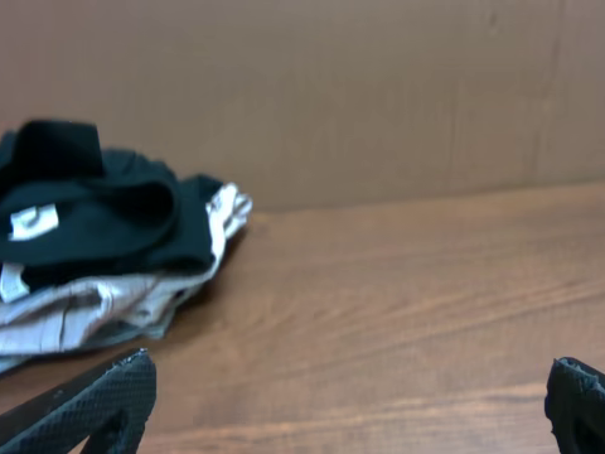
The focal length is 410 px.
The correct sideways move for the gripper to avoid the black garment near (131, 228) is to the right.
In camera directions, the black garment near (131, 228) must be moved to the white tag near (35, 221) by 6 cm to the left, 1 cm up and 2 cm back.
